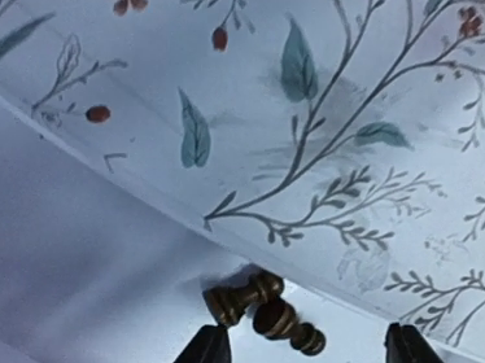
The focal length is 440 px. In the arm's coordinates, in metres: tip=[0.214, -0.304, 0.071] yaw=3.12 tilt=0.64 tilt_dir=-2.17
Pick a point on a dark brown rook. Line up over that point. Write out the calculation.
Dark brown rook: pixel (228, 302)
Going straight down, the gripper lands at: (250, 284)
Error right in the image ≈ -0.008 m
Error up in the image ≈ -0.005 m
Image right, in the arm's axes = (cos(yaw), sin(yaw)) = (cos(3.12), sin(3.12)) = (-1.000, 0.022)
Image up, in the arm's axes = (-sin(yaw), cos(yaw)) = (-0.022, -1.000)
Move = error right × image right + error up × image up = -0.008 × (-1.000, 0.022) + (-0.005) × (-0.022, -1.000) = (0.008, 0.005) m
Target = tip + move = (0.214, -0.304) + (0.008, 0.005) = (0.222, -0.299) m
Length of the move = √(0.008² + 0.005²) = 0.009 m
Lined up before moving (within 0.02 m)? 0.009 < 0.02, so yes
